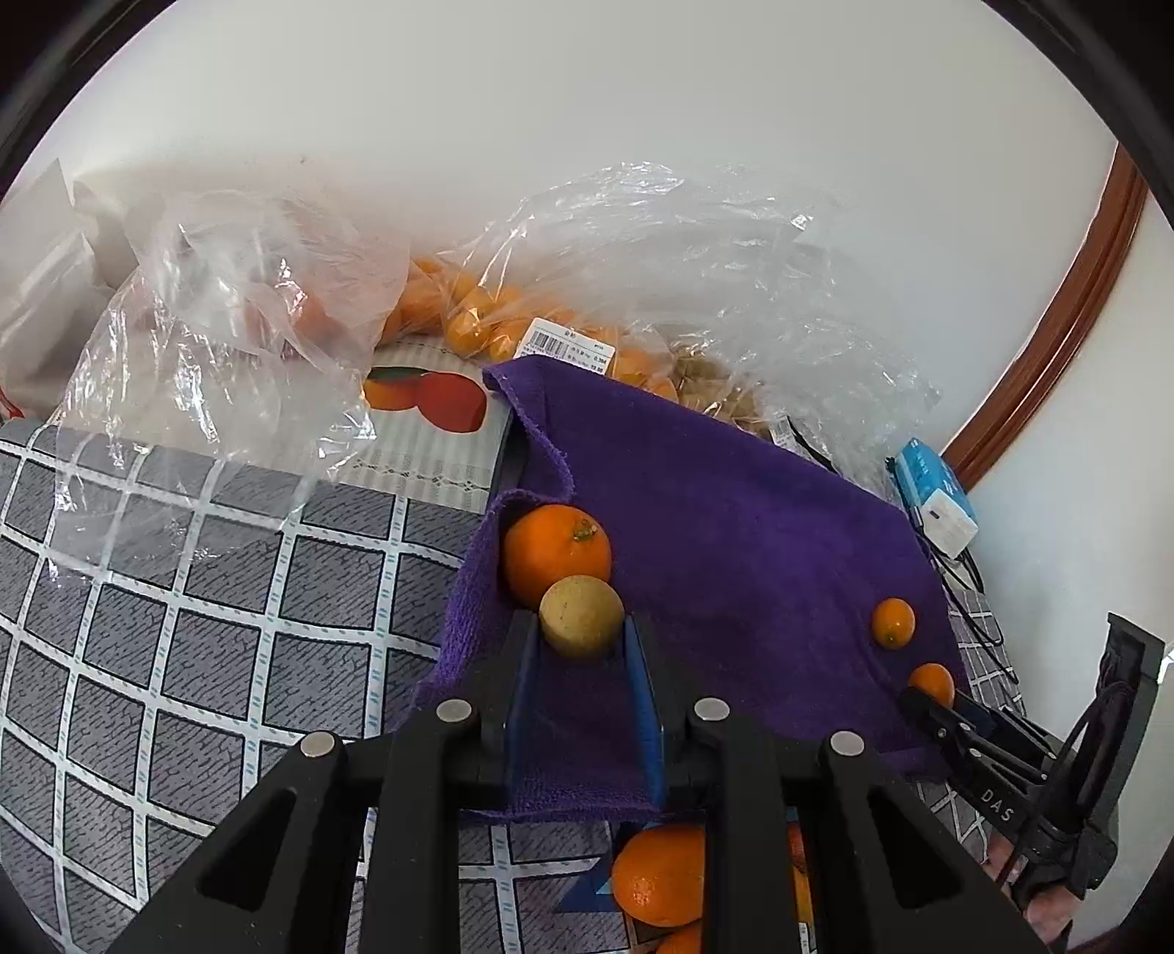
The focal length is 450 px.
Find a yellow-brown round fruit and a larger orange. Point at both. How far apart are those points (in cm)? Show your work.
Yellow-brown round fruit: pixel (580, 610), depth ≈ 11.2 cm
Larger orange: pixel (658, 872), depth ≈ 10.2 cm
Gap across the image ≈ 8.7 cm
Depth gap = 11.2 − 10.2 = 1.0 cm
Distance = √(gap across the image² + depth gap²) = √(8.7² + 1.0²) = 8.8 cm
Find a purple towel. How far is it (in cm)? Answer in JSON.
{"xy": [760, 564], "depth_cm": 24.3}
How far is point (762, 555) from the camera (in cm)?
24.9
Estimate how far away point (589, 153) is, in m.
0.256
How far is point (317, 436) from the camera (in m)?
0.152
